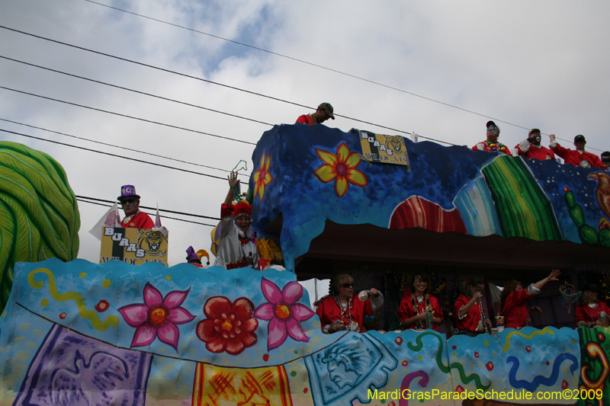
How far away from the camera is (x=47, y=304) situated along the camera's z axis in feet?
14.5

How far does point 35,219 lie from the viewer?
4.88 meters

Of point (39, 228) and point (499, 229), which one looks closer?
point (39, 228)

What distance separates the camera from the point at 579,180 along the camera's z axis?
26.0 ft

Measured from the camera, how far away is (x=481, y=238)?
7770 mm

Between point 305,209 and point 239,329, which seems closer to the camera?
point 239,329

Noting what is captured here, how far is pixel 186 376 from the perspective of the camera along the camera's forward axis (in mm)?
4605

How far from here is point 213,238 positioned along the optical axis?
781 centimetres

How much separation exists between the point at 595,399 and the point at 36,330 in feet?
21.1

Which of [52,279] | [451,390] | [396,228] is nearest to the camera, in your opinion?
[52,279]

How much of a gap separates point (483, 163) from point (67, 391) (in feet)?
19.5

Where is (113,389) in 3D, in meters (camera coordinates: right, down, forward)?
(-1.68, 1.63, 4.38)

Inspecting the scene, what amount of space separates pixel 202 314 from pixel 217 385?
69cm

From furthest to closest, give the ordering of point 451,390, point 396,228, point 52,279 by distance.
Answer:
point 396,228 > point 451,390 > point 52,279

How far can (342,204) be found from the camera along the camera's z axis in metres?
6.16

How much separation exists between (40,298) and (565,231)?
6.97 metres

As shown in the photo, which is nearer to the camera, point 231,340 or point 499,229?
point 231,340

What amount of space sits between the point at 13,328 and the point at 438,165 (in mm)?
5330

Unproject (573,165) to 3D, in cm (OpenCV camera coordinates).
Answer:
(434, -60, 809)

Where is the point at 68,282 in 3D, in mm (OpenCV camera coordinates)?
(-2158, 730, 4566)

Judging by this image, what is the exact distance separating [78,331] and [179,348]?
89cm

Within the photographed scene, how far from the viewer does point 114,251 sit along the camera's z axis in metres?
5.73

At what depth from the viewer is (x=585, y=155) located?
30.0 feet
